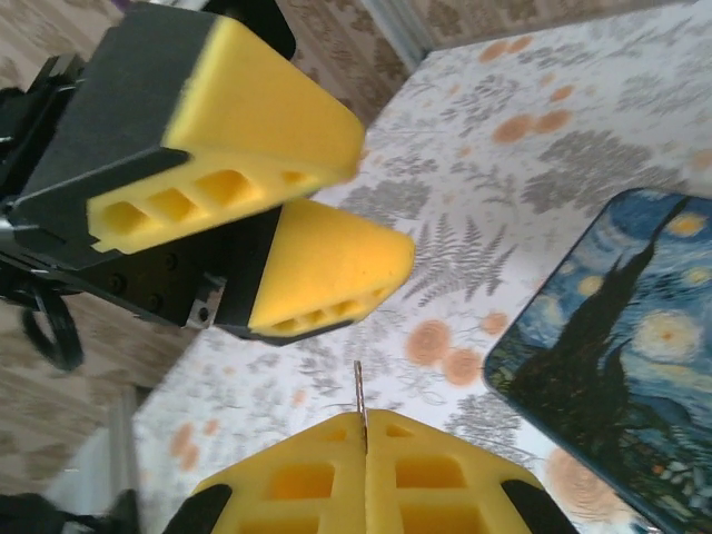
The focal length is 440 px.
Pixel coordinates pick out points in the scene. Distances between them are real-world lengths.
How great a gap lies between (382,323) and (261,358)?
0.17m

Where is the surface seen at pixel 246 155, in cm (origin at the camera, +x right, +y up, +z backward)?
(-2.2, 2.1, -8.3)

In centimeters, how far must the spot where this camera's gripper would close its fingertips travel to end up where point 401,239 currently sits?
7.1

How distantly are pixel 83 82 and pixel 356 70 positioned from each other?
689 millimetres

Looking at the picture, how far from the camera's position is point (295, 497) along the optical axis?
0.217 ft

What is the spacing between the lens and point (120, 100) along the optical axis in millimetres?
88

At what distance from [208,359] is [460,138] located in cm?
41.4

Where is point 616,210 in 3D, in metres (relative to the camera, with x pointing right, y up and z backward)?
(0.130, 0.028, -0.218)

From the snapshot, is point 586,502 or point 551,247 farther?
point 551,247

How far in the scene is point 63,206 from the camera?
0.283 feet

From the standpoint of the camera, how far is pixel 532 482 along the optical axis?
6.3 centimetres

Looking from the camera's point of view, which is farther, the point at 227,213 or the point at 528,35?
the point at 528,35

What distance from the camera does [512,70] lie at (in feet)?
1.64

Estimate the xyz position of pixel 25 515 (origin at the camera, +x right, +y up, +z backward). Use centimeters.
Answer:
(-28.0, -20.8, -36.0)

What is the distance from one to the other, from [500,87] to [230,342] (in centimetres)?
44.8

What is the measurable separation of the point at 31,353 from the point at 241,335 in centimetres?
61.6

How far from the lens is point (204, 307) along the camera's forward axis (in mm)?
174

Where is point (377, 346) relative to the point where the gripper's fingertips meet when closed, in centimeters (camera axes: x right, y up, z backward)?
(1.5, -3.4, -28.8)

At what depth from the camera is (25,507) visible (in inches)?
14.38

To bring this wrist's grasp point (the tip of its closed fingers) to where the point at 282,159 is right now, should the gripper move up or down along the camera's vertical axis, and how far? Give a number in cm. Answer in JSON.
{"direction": "up", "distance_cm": 5.7}

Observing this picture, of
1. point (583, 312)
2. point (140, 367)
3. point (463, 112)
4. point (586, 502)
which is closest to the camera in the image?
point (583, 312)

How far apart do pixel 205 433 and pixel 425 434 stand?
0.46 m

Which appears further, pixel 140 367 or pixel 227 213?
pixel 140 367

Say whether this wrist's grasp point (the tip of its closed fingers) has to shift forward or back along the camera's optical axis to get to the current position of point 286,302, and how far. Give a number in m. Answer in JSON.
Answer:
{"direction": "forward", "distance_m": 0.059}

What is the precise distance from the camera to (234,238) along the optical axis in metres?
0.17

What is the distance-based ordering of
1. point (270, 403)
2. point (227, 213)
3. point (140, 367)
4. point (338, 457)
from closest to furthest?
point (338, 457), point (227, 213), point (270, 403), point (140, 367)

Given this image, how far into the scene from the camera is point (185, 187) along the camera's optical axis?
0.09 m
